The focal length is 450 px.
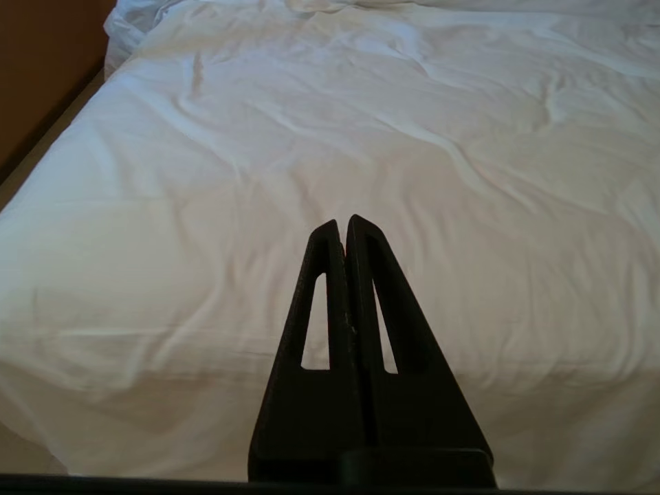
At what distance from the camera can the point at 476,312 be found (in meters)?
0.377

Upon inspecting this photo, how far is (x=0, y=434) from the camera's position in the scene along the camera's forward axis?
0.871 meters

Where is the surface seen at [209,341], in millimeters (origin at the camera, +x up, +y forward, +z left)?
(-79, 368, 103)

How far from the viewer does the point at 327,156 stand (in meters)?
0.520

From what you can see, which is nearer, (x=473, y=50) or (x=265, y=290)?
(x=265, y=290)

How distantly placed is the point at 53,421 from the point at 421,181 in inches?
17.70

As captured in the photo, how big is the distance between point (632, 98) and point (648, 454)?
47.6 cm

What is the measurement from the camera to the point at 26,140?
1609 millimetres

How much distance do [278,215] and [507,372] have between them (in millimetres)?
247

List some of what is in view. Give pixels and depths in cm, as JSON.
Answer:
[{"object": "bed", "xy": [482, 171], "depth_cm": 50.3}]

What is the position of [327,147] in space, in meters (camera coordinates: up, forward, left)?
(0.120, 0.536, 0.005)

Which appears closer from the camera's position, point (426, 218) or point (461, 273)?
point (461, 273)

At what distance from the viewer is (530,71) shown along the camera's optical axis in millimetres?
715

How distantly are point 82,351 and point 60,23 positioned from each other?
2053mm

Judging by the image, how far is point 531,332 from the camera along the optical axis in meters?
0.372

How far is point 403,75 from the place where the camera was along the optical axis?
2.298 feet

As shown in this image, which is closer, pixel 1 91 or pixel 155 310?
pixel 155 310

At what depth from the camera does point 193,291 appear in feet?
1.251
